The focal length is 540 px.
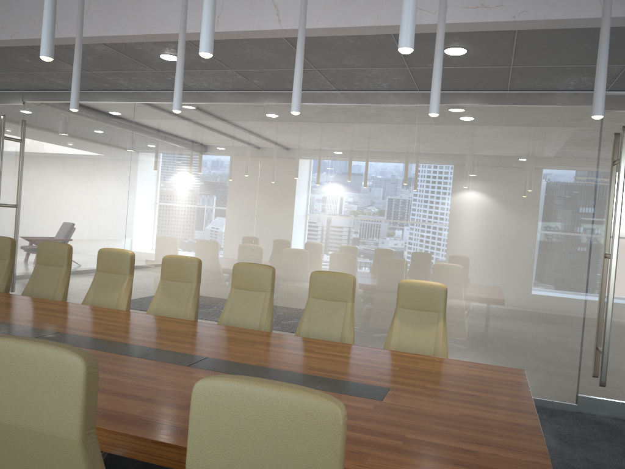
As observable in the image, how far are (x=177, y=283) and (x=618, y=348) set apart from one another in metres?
4.74

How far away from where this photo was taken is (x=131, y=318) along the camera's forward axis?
467 cm

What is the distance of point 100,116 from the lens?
7.89 metres

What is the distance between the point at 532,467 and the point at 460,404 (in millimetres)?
766

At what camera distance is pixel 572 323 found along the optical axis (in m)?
5.95

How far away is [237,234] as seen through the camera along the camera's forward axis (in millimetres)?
7203

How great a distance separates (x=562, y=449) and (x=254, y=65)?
15.9 feet

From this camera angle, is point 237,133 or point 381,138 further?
point 237,133

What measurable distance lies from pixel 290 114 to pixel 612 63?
144 inches

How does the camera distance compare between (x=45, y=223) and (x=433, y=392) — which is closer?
(x=433, y=392)

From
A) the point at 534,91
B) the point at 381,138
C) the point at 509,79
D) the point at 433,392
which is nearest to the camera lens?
the point at 433,392

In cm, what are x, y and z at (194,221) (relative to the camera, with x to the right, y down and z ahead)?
(-162, -17, 740)

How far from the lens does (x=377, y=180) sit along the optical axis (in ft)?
21.7

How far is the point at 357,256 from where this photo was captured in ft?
22.0

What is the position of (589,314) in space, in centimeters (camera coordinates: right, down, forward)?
(303, 87, 593)

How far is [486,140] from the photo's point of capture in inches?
246

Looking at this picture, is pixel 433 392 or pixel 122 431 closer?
pixel 122 431

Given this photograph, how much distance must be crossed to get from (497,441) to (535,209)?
4111mm

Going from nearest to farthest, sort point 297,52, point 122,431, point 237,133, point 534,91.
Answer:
1. point 122,431
2. point 297,52
3. point 534,91
4. point 237,133

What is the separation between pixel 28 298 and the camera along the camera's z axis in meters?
5.24

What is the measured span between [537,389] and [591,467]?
1.59 metres

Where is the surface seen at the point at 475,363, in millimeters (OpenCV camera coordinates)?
(1210, 957, 4011)

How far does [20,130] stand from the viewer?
8339 mm
